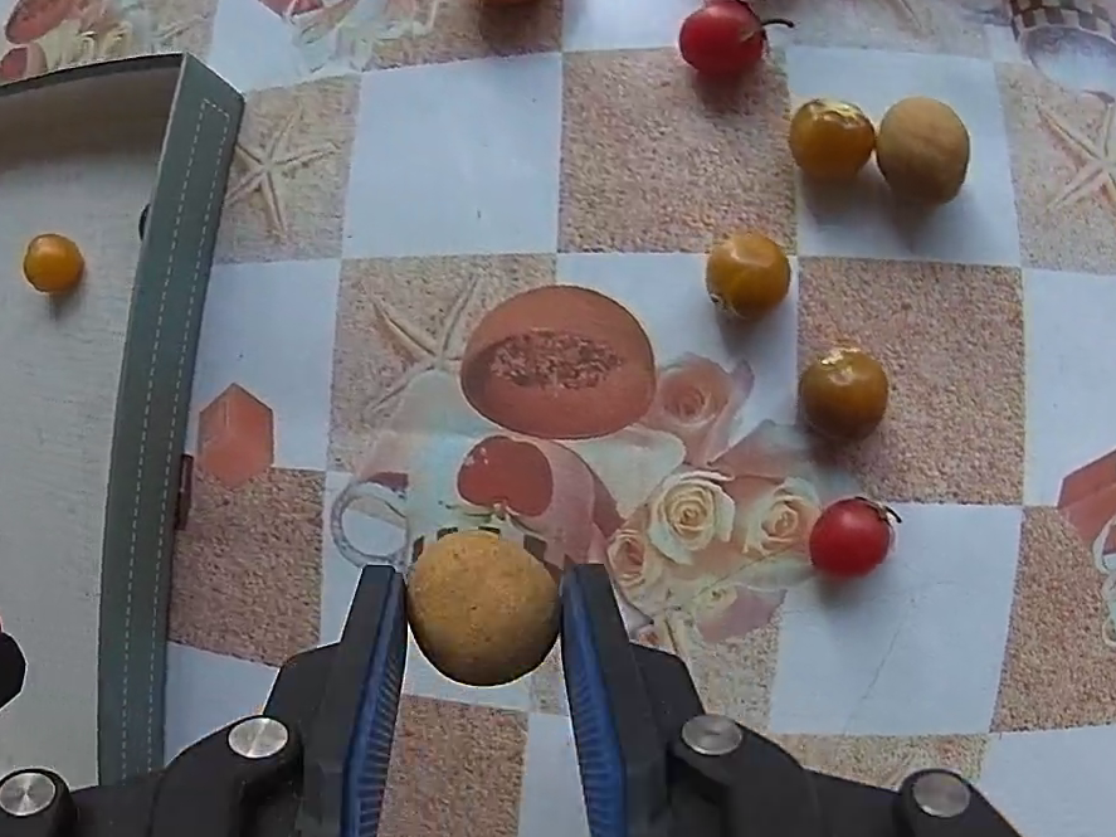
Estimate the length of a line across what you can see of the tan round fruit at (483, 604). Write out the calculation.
True size ~ 2.6 cm
Endpoints: (474, 526), (493, 687)
Size in the image = sqrt((493 - 474)**2 + (687 - 526)**2) = 162 px
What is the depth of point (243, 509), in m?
0.23
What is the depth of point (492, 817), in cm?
20.0
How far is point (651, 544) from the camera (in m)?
0.19
